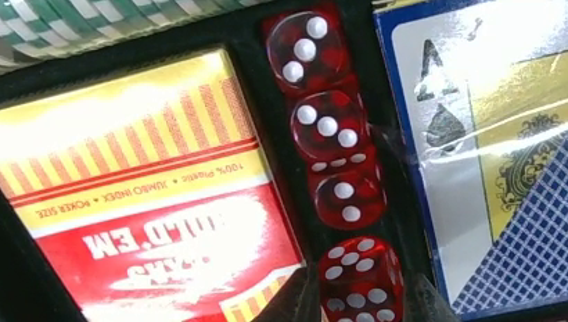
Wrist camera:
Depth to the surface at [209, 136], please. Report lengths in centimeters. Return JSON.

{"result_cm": 14.4}

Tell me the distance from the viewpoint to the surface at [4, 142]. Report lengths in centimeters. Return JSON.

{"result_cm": 15.0}

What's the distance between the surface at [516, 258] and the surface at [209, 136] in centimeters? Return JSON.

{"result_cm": 8.4}

